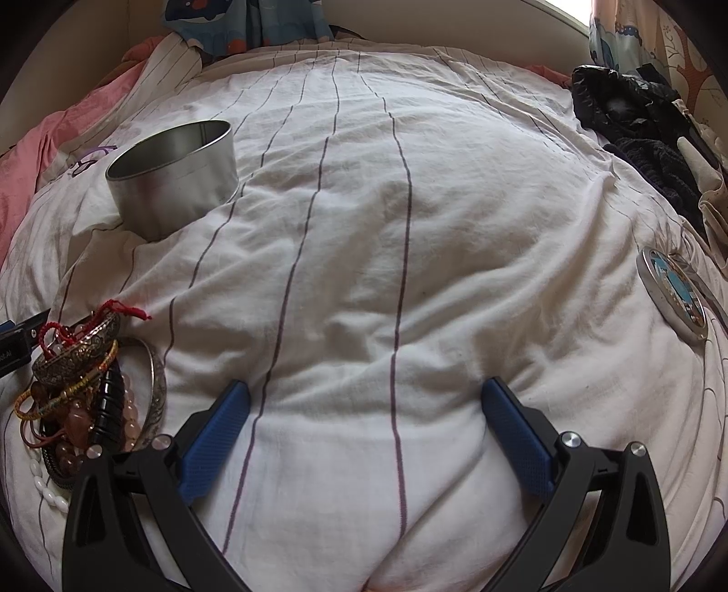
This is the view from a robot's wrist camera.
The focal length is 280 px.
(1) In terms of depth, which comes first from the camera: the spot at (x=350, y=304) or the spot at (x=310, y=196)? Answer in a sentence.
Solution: The nearer to the camera, of the spot at (x=350, y=304) and the spot at (x=310, y=196), is the spot at (x=350, y=304).
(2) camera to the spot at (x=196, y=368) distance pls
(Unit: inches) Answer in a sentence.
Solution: The estimated depth of the spot at (x=196, y=368) from the camera is 3.9 in.
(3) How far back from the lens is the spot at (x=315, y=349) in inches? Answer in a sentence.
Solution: The estimated depth of the spot at (x=315, y=349) from the camera is 4.2 in.
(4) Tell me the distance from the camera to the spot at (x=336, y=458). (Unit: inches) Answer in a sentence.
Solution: From the look of it, the spot at (x=336, y=458) is 3.2 in from the camera.
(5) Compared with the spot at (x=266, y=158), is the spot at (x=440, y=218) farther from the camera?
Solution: nope
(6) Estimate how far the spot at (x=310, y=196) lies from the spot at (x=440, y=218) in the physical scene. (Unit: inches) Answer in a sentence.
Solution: The spot at (x=440, y=218) and the spot at (x=310, y=196) sit about 2.8 in from each other.
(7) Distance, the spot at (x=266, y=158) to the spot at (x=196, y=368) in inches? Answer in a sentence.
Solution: The distance of the spot at (x=266, y=158) from the spot at (x=196, y=368) is about 6.6 in.
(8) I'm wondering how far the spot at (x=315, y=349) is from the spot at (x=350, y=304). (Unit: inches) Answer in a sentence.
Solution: The Euclidean distance from the spot at (x=350, y=304) to the spot at (x=315, y=349) measures 1.0 in.
